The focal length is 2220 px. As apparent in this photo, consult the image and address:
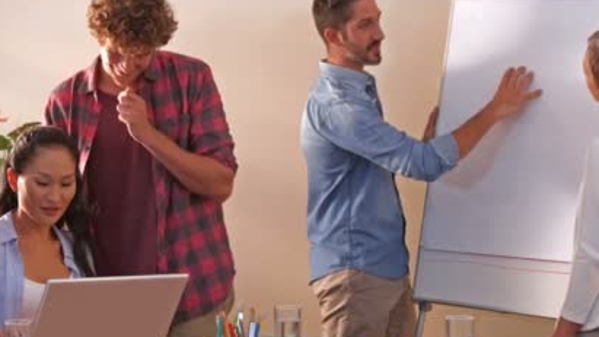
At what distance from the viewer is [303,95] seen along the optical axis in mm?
8326

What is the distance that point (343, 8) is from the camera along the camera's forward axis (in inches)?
284

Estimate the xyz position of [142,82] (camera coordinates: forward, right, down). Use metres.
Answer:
(6.59, -0.47, -0.26)

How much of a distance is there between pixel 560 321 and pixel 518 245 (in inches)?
46.3

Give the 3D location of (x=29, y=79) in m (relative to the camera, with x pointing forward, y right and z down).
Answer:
(8.81, -1.07, -0.35)

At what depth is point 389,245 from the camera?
712cm

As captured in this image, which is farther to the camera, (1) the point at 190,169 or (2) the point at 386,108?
(2) the point at 386,108

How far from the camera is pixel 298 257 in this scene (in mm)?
8410

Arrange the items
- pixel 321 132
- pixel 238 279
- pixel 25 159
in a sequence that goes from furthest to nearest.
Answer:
pixel 238 279 → pixel 321 132 → pixel 25 159

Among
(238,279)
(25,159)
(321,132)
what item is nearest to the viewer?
(25,159)

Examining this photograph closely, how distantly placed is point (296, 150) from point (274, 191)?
7.2 inches

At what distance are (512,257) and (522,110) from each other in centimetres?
48

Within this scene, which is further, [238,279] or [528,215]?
[238,279]

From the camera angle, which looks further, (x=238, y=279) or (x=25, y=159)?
(x=238, y=279)

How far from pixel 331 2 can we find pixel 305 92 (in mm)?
1128

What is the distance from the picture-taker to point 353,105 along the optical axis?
701cm

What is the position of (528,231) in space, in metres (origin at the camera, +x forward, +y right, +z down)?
(7.19, 0.74, 0.20)

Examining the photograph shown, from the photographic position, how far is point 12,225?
5.87 m

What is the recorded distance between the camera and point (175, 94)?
6.62 metres

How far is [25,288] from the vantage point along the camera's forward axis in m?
5.70

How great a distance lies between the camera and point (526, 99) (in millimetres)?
7191

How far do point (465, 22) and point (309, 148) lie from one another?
707 mm

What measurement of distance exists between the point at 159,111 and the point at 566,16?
4.65 feet
